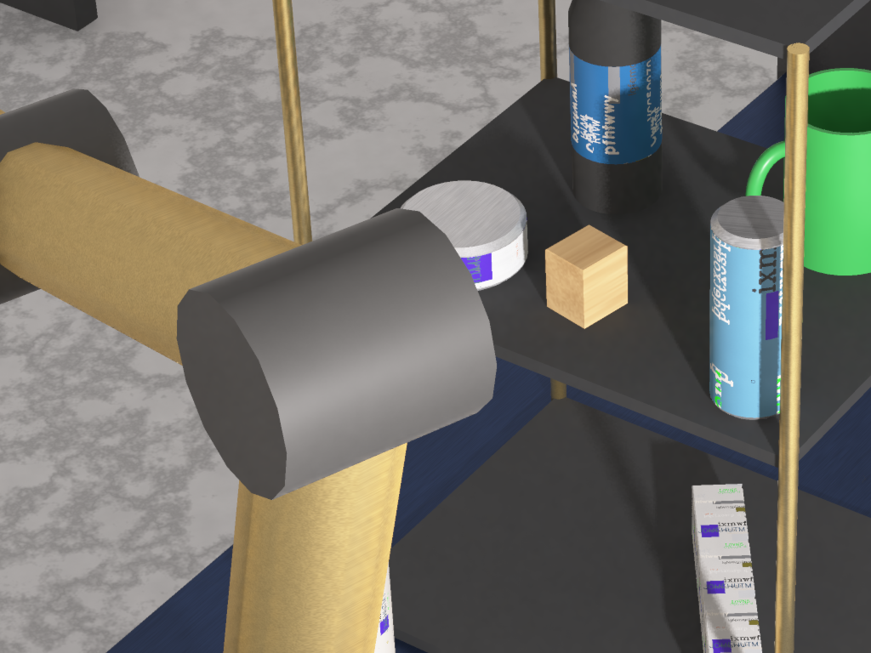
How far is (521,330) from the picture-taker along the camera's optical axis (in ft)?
6.635

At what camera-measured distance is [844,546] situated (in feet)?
7.472

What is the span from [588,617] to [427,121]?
6.617 ft

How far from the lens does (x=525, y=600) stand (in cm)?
224.7

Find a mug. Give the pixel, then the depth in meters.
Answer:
(833, 172), 2.008 meters

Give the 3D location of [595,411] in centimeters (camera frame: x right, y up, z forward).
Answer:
(12.1, -6.4, 241.6)

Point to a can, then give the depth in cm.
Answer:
[478, 226], 205.6 cm

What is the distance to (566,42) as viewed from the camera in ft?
14.202

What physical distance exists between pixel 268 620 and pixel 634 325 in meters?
0.425

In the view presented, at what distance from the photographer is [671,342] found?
2005 mm

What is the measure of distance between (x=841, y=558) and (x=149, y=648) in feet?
1.618

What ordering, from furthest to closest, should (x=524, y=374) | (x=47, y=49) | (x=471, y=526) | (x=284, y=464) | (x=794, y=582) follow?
(x=47, y=49) → (x=524, y=374) → (x=471, y=526) → (x=794, y=582) → (x=284, y=464)

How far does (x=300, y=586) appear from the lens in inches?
65.22

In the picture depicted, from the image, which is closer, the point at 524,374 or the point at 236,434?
the point at 236,434

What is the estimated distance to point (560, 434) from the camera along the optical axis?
239.6 cm

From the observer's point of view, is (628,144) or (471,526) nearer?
(628,144)

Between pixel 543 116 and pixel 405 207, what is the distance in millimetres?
186

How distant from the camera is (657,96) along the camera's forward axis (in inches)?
82.11

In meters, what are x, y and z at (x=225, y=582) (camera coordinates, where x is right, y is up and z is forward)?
(-0.150, -0.183, 2.292)
